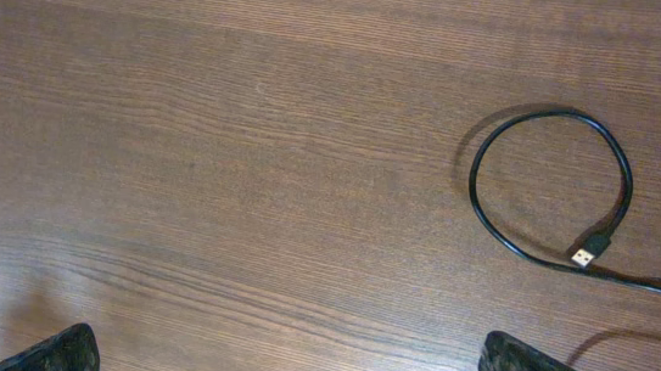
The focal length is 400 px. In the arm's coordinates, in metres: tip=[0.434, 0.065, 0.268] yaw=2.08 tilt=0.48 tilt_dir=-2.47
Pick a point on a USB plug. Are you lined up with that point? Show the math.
USB plug: pixel (591, 246)
Spot straight below the gripper: (318, 253)
Gap right in the image: about 0.238 m
Gap up in the image: about 0.009 m
Image right, in the arm's axes = (cos(yaw), sin(yaw)) = (cos(2.08), sin(2.08)) = (-0.487, 0.873)
Image up, in the arm's axes = (-sin(yaw), cos(yaw)) = (-0.873, -0.487)
Move = gap right * image right + gap up * image up = 0.238 * (-0.487, 0.873) + 0.009 * (-0.873, -0.487) = (-0.124, 0.203) m
Target = tip + move = (0.434, 0.065) + (-0.124, 0.203) = (0.310, 0.268) m
Length of the move = sqrt((-0.124)^2 + 0.203^2) = 0.238 m
Lined up (within 0.02 m)? 0.238 >= 0.02, so no
